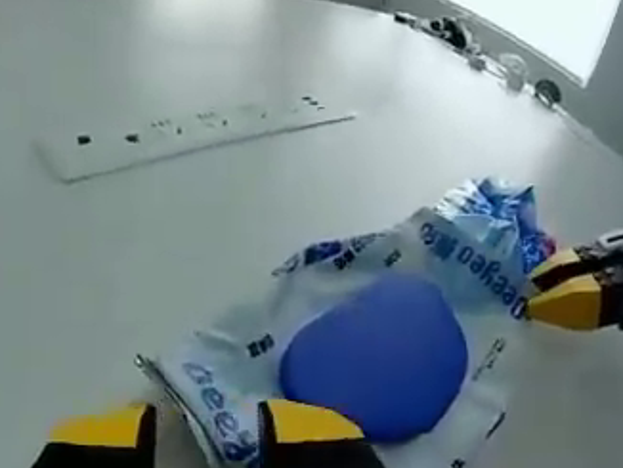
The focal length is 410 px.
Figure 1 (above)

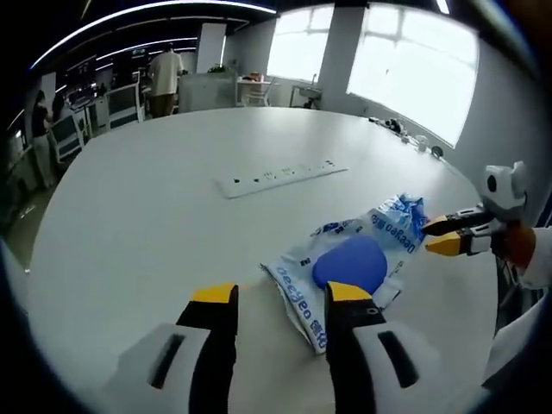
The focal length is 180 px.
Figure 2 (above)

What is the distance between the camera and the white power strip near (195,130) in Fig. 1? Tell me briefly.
Roughly 28.0 cm.
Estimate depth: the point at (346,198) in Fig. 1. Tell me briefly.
I'd estimate 28.2 cm.
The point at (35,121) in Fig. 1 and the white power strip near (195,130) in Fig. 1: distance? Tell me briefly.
That's roughly 12.0 cm.
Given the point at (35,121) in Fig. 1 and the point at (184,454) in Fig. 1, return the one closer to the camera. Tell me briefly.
Looks like the point at (184,454) in Fig. 1.
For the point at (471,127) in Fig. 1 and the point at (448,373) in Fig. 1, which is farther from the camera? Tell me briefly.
The farther one is the point at (471,127) in Fig. 1.
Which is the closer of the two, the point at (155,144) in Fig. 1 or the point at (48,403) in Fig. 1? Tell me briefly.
The point at (48,403) in Fig. 1, by the look of it.
